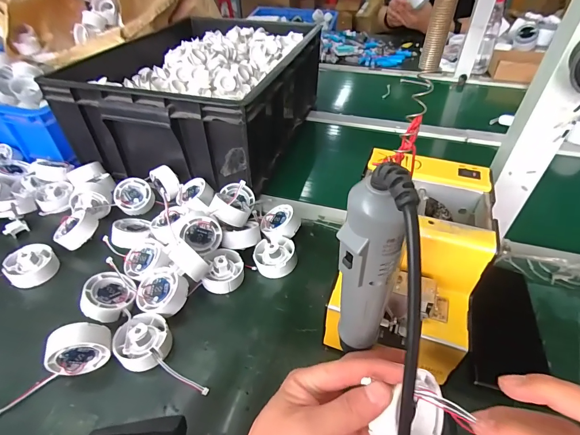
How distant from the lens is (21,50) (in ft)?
2.43

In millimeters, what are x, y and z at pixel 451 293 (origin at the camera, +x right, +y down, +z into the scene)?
(150, 70, 307)

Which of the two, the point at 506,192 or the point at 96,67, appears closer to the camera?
the point at 506,192

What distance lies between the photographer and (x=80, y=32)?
85.3cm

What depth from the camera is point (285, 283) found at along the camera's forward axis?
41.6cm

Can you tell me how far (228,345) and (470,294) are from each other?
247 millimetres

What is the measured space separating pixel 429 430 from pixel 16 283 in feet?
1.58

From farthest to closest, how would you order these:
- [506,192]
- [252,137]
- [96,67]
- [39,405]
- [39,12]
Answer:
[39,12] → [96,67] → [252,137] → [506,192] → [39,405]

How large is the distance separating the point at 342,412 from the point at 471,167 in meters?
0.28

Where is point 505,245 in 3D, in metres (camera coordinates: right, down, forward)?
(0.298, 0.039, 0.459)

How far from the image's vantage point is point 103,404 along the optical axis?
1.060ft

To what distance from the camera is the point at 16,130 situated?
57.6 centimetres

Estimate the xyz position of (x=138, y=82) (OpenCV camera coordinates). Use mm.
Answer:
(-293, -262, 645)

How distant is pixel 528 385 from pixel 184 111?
18.59 inches

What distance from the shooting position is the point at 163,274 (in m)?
0.39

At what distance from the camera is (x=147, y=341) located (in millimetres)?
349

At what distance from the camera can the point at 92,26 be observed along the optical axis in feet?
2.68

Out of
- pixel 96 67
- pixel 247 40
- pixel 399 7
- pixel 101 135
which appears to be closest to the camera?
pixel 101 135

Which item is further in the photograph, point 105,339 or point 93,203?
point 93,203

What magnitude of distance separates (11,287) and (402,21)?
4.249ft

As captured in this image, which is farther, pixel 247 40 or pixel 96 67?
pixel 247 40

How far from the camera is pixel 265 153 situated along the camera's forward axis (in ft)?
1.84

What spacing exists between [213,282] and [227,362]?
3.93 inches
